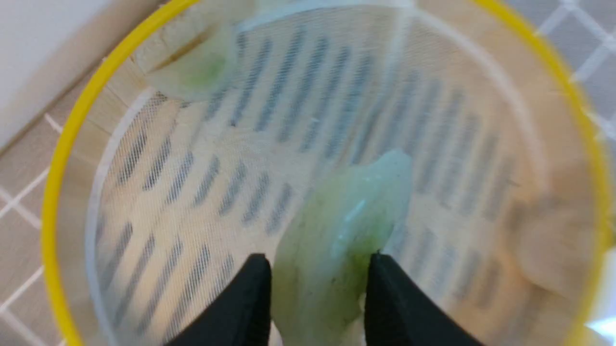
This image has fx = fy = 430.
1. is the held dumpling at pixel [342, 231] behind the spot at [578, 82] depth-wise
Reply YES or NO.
NO
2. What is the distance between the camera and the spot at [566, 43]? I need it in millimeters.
288 mm from the camera.
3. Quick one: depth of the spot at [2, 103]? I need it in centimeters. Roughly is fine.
Maybe 22 cm.
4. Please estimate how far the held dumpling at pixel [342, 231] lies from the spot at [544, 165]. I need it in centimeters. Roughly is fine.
It comes to 17 cm.
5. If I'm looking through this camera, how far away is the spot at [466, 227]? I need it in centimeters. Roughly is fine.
I'd say 24 cm.
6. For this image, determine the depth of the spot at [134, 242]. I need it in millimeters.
Roughly 218 mm.
